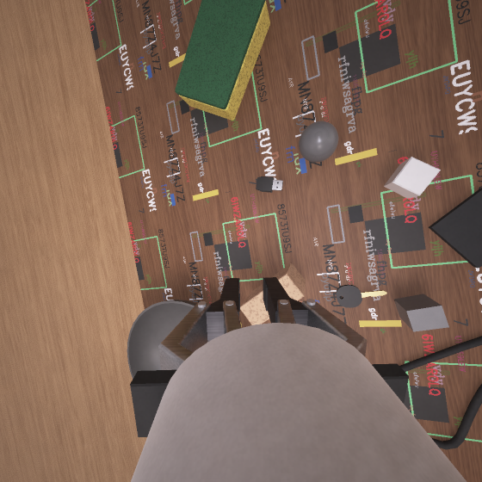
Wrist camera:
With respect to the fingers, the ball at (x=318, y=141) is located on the right.
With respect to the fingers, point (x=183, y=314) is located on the left.
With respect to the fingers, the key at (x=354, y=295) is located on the right.
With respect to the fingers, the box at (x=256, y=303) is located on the right.
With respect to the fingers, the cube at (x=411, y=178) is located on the right.
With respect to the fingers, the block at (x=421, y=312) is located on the right.
